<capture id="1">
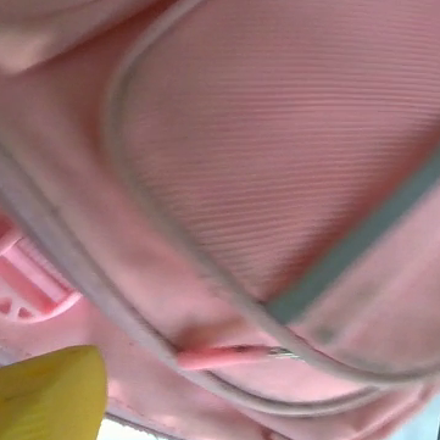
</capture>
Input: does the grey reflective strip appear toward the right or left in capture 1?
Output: right
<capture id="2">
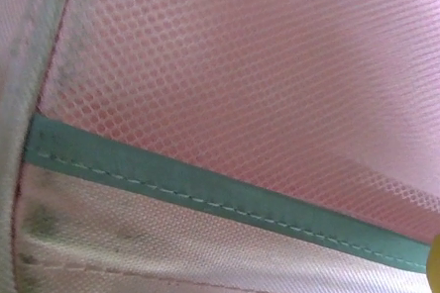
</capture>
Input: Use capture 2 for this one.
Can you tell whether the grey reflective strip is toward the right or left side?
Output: left
